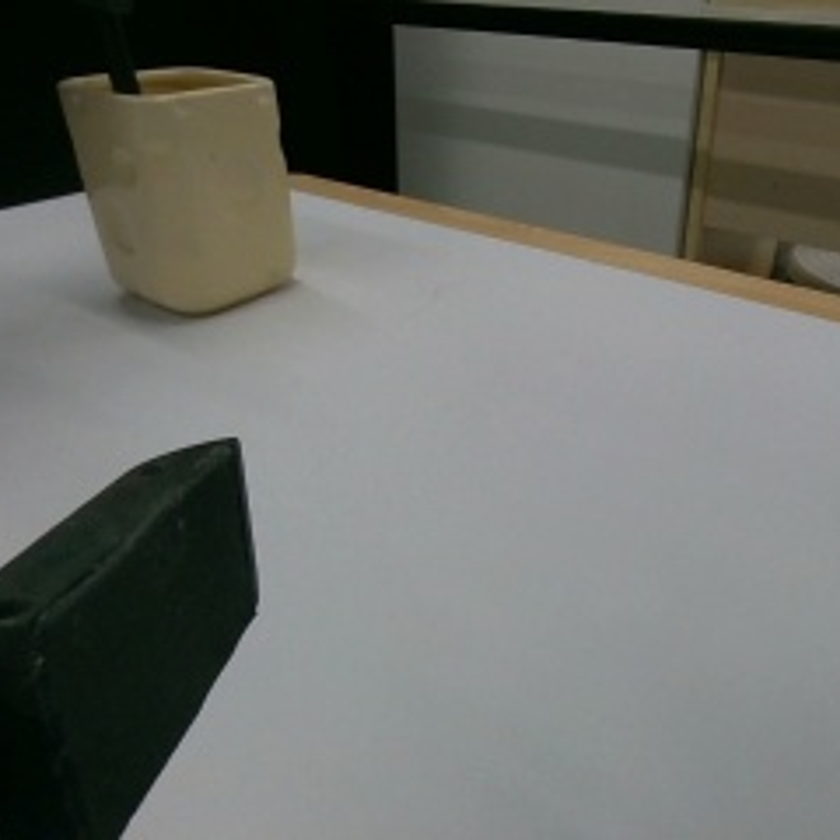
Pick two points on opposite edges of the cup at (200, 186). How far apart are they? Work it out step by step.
Real span ~ 9.5 cm
Edge pixels: (94, 202), (284, 174)
Span in pixels = sqrt((284 - 94)**2 + (202 - 174)**2) = 192 px
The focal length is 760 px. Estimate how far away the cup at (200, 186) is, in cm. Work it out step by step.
Depth = focal length * real span / span in pixels = 760 * 9.5 / 192 = 37.6 cm
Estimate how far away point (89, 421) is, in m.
0.309
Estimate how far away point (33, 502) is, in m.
0.262
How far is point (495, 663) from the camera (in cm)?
20.6
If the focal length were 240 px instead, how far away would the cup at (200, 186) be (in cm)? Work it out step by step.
Depth = focal length * real span / span in pixels = 240 * 9.5 / 192 = 11.9 cm
